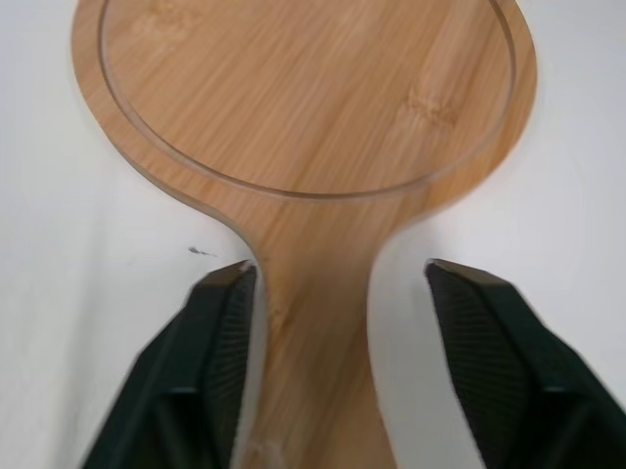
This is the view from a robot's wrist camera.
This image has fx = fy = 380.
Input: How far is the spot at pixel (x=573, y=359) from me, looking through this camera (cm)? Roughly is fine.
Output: 6 cm.
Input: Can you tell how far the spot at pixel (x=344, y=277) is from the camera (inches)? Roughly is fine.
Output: 4 in.
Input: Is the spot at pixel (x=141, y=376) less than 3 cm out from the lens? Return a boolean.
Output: False
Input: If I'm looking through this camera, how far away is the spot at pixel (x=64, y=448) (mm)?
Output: 99 mm.
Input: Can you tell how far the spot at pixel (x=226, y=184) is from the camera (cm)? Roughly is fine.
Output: 12 cm.
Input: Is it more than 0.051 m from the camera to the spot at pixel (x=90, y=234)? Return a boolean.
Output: True
